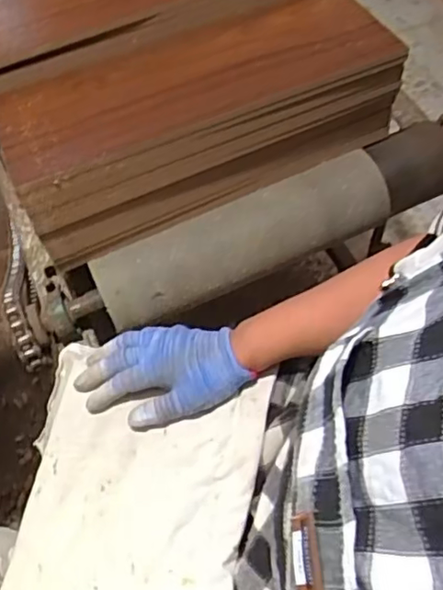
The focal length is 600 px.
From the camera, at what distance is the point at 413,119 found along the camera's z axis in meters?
0.95

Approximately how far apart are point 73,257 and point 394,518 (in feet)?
1.68

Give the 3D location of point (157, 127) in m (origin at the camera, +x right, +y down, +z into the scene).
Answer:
(-0.069, -0.182, 0.638)

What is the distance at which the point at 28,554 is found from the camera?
535 mm

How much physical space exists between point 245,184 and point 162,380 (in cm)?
30.8

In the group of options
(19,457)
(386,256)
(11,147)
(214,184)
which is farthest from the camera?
(19,457)

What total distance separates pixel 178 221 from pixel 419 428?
50.2cm

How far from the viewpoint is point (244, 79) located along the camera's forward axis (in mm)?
674

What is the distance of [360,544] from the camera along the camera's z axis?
11.55 inches

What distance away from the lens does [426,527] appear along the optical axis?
269mm

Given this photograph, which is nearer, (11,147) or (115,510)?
(115,510)

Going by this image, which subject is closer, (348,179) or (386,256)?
(386,256)

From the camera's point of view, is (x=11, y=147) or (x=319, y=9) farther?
(x=319, y=9)

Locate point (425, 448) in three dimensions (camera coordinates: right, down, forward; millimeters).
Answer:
(92, 69, 273)

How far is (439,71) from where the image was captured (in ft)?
6.62

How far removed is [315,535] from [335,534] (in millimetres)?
15

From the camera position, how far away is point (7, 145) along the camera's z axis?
0.64 m

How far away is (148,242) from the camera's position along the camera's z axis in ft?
2.41

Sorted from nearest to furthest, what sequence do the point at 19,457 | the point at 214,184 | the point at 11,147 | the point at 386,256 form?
the point at 386,256, the point at 11,147, the point at 214,184, the point at 19,457

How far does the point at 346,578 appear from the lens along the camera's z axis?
289 millimetres

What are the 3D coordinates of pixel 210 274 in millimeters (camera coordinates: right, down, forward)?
(-14, -26, 739)

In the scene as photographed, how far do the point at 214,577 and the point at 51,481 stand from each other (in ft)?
0.57

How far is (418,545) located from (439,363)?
8.4 centimetres
